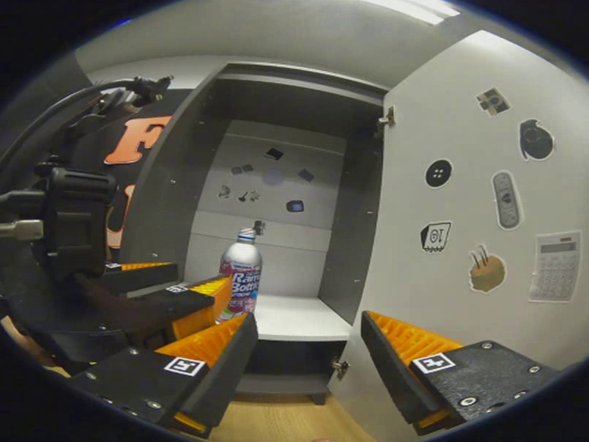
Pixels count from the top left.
1. How far do you reckon the spot at (422, 319) is from the spot at (325, 108)? Answer in mm. Answer in JSON.
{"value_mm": 592}
2. What's the range from the camera to the spot at (422, 319)? Answer in mm. Answer in JSON.
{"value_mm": 220}
3. Calculate the distance from the spot at (458, 150) to the spot at (476, 292). Answer in mm. Answer in JSON.
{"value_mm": 180}
4. Measure how far the spot at (272, 240) and the spot at (202, 185) are from each other. Answer in mm. Answer in JSON.
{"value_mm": 286}
5. Is the spot at (202, 185) nearer than 1000 mm to the camera or not? Answer in JSON.
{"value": true}
6. What depth does the camera see the spot at (325, 108) at? Answer in mm. Answer in JSON.
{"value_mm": 566}
